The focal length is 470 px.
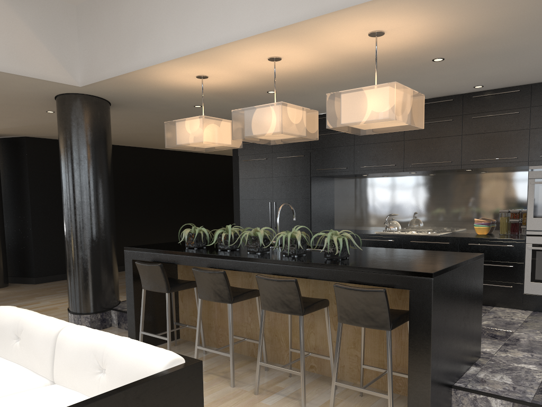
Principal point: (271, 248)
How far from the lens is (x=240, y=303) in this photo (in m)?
4.59

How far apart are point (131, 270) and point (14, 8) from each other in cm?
269

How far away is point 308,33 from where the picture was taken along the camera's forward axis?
3.46 meters

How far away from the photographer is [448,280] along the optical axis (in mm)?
3037

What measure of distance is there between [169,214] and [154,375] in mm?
9455

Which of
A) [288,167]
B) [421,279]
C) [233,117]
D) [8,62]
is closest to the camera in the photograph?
[421,279]

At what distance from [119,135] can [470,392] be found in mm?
7495

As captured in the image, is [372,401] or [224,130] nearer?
[372,401]

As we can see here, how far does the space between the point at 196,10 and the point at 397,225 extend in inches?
152

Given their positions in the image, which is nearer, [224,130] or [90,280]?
[224,130]

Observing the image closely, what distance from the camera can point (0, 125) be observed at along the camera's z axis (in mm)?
7354

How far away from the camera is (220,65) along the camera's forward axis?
426cm

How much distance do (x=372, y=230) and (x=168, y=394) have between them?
549cm

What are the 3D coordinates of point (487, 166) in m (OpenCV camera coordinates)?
(2.51, -0.95, 5.43)

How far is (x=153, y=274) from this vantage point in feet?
14.1

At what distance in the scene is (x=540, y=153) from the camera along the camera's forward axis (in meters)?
5.09

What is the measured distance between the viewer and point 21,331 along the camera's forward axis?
300 centimetres

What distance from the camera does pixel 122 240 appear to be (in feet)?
33.6

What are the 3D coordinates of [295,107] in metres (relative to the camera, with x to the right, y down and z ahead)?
(0.20, -1.16, 3.87)

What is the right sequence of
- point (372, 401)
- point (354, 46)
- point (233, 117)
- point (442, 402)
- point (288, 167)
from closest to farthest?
point (442, 402)
point (372, 401)
point (354, 46)
point (233, 117)
point (288, 167)

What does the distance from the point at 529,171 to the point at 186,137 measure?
3.73 meters

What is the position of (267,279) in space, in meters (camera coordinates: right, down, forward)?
(-0.03, 0.23, 3.43)

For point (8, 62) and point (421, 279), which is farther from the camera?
point (8, 62)
